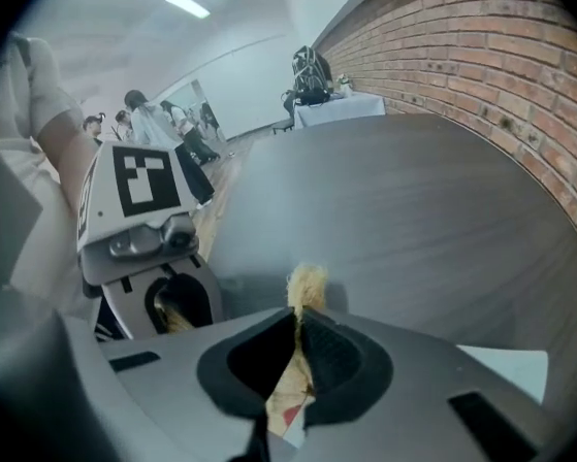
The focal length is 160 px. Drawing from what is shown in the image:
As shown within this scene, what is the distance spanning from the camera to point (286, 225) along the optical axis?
0.756 ft

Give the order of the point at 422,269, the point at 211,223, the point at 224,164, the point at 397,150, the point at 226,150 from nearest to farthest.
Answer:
the point at 422,269
the point at 397,150
the point at 211,223
the point at 224,164
the point at 226,150

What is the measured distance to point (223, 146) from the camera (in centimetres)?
360.4

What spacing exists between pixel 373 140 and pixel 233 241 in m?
0.402

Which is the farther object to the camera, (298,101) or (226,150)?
(226,150)

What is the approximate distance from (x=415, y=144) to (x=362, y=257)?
0.347 m

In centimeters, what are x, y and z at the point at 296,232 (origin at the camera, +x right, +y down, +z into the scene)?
(1.1, 0.2, 21.6)

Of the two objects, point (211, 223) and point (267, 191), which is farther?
point (211, 223)

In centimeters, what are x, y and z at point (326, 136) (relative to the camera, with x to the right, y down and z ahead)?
(11.1, -28.2, 41.4)

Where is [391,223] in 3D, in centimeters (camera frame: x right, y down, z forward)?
(13.4, -1.0, 17.9)

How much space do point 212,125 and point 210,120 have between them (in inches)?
5.85

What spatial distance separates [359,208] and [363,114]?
40.61 inches

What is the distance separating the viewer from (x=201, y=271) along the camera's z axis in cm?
14.3

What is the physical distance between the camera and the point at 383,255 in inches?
6.21

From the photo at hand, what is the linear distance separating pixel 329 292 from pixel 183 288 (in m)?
0.148

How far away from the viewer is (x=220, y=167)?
2.637 meters

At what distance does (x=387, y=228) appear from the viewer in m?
0.176

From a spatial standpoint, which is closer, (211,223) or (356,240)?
(356,240)

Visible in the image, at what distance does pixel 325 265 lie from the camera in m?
0.173

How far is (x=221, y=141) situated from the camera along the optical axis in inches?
150.01

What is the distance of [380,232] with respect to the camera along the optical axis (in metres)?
0.176

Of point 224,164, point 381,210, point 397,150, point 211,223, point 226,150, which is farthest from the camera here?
point 226,150

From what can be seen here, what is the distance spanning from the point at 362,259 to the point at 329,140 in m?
0.364
